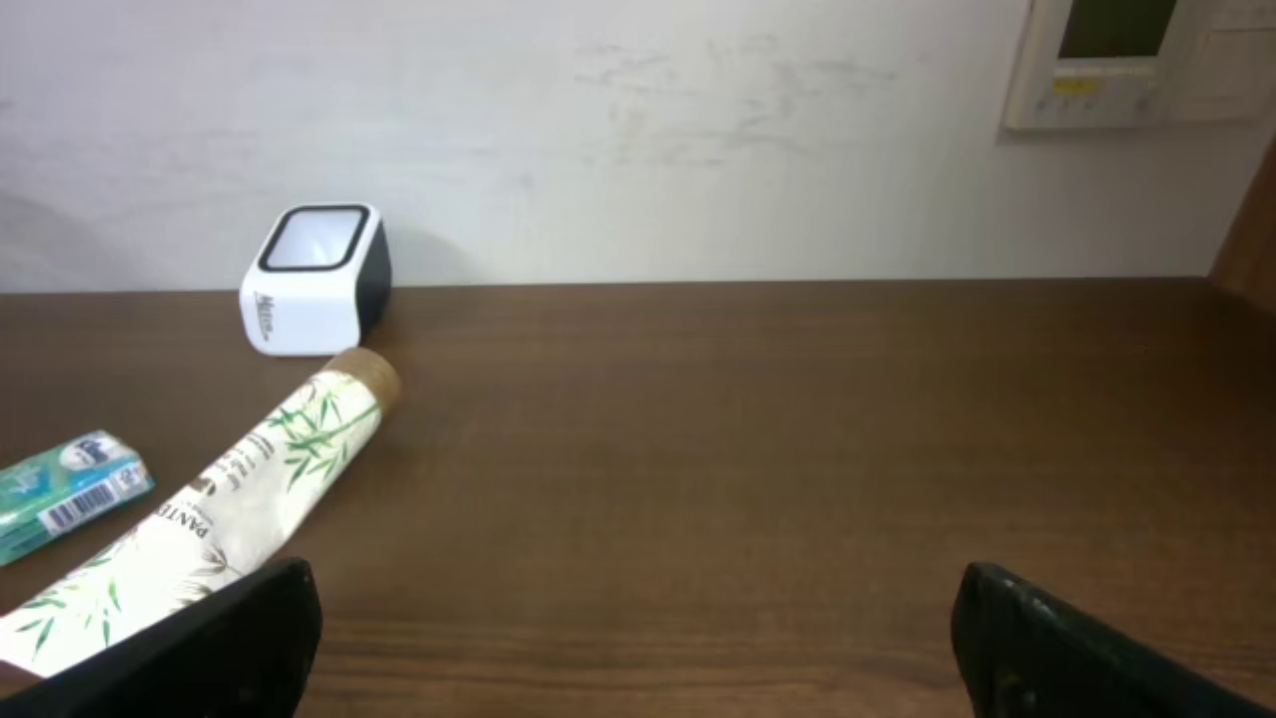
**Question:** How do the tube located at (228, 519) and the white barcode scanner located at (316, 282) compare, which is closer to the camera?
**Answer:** tube

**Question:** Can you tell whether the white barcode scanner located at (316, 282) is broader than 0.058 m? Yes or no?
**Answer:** Yes

